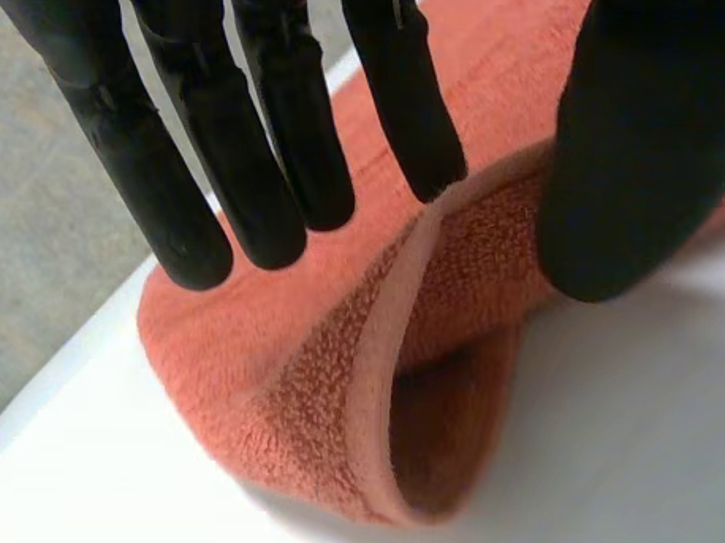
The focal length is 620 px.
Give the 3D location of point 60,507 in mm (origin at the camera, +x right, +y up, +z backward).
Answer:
(-137, -108, -280)

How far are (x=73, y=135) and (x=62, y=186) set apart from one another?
0.05 meters

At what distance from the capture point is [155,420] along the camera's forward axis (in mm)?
265

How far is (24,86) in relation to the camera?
53.4cm

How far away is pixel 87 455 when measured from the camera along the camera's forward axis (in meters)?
0.30

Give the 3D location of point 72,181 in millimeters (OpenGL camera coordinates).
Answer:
(-261, 81, -562)

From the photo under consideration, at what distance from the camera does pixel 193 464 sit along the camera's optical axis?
21.1cm

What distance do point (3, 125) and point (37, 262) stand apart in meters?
0.12

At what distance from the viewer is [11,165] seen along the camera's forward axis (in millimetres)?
543

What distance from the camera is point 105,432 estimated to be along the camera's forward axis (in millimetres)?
304

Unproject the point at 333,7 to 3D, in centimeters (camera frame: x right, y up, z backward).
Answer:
(-2.8, 25.8, -61.3)

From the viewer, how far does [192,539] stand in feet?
0.59

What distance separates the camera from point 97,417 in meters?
0.33

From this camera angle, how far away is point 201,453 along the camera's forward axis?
0.695ft

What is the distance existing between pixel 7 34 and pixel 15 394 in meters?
0.32
